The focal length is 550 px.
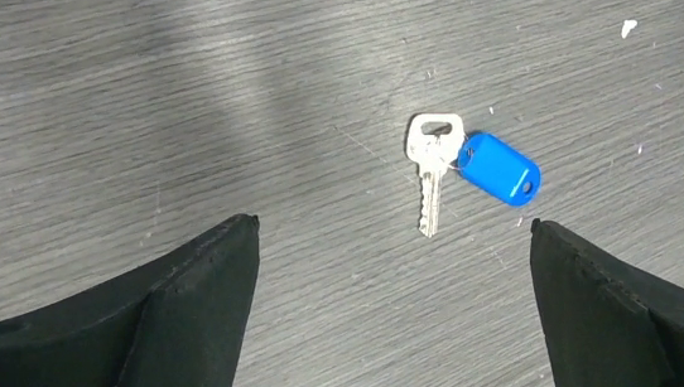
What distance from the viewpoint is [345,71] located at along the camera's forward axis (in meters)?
0.202

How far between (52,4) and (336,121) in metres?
0.097

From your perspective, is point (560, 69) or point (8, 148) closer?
point (8, 148)

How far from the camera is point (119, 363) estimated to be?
0.269 feet

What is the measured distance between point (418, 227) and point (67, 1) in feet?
0.487

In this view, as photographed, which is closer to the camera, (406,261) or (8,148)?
(8,148)

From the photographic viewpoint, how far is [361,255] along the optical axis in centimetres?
22.5

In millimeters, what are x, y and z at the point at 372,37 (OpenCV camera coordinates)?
(12, -59, 202)

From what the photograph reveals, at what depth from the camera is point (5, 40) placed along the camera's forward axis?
16.8 centimetres

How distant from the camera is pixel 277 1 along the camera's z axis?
188mm

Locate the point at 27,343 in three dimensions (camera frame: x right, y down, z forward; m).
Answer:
(-0.035, 0.017, 0.066)

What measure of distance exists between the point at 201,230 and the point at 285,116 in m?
0.050

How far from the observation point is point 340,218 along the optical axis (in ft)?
0.715

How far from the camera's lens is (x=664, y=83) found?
25.5cm

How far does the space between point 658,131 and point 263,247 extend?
0.672 feet

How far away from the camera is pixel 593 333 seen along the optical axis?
9.8 cm

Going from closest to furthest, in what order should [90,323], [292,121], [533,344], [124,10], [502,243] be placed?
[90,323] → [124,10] → [292,121] → [502,243] → [533,344]

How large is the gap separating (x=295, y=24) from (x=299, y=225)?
75mm

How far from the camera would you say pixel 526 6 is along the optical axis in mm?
219

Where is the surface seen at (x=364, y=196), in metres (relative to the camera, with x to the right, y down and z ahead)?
(0.009, 0.001, 0.219)

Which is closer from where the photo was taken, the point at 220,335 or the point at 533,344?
the point at 220,335

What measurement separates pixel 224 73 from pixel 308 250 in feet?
0.243

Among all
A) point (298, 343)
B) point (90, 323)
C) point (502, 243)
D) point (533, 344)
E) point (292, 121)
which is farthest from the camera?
point (533, 344)
